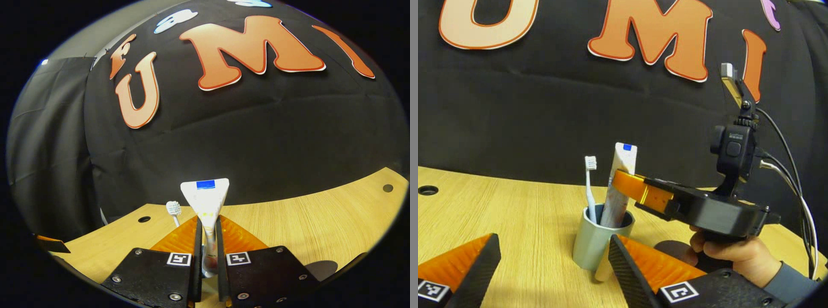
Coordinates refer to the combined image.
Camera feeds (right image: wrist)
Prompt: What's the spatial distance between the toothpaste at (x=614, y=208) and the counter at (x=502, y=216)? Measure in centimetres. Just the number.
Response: 27.1

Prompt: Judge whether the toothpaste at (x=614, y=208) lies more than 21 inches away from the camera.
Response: no

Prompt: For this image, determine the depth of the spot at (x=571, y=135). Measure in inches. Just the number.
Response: 22.7

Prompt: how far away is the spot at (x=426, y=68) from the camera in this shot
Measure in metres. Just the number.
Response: 0.356

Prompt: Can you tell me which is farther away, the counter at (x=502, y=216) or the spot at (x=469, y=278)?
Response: counter at (x=502, y=216)

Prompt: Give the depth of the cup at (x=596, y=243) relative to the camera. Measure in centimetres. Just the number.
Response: 29.1

